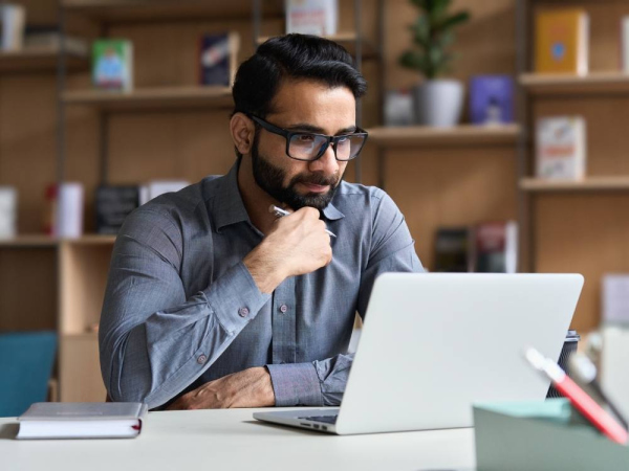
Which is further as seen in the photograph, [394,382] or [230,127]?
[230,127]

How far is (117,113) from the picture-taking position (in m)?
3.80

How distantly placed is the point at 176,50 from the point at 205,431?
2755 mm

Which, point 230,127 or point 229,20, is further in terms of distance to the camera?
point 229,20

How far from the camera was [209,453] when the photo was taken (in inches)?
42.3

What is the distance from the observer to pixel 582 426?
0.83m

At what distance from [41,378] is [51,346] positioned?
0.09 meters

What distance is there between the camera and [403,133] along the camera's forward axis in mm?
3326

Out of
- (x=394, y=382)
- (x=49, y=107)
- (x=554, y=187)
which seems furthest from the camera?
(x=49, y=107)

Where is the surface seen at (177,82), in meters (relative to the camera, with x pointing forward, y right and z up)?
(3.75, -0.55, 0.62)

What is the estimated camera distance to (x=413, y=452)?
1075 millimetres

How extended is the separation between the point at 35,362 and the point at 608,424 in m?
2.02

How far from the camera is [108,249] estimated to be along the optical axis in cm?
366

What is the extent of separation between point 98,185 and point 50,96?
0.46m

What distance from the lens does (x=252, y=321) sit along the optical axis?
180 cm

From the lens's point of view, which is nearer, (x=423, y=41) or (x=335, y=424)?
(x=335, y=424)

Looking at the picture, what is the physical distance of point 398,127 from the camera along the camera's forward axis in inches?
137

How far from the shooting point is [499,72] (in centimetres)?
353

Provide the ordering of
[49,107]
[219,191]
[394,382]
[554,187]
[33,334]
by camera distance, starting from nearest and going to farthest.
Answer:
[394,382], [219,191], [33,334], [554,187], [49,107]

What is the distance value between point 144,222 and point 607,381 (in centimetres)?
89

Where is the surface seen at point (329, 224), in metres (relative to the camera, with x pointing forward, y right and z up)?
(1.93, 0.03, 0.02)

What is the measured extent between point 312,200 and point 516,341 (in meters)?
0.73

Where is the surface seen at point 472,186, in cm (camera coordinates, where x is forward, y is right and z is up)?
(354, 60, 19)
